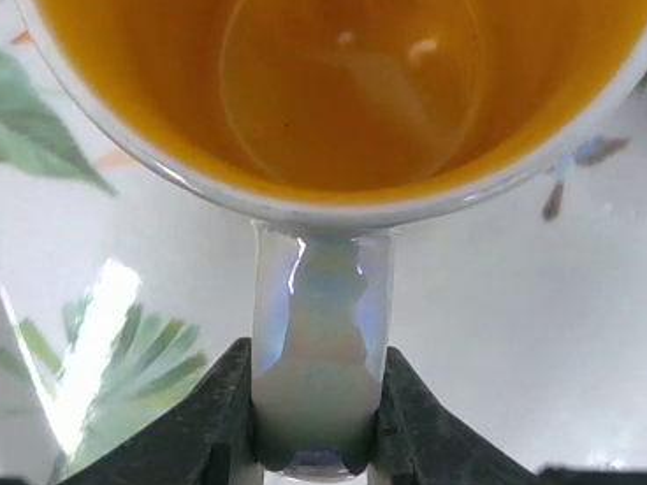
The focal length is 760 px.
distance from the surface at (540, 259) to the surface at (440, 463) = 14 centimeters
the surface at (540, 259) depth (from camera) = 21 centimeters
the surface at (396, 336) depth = 21 centimeters
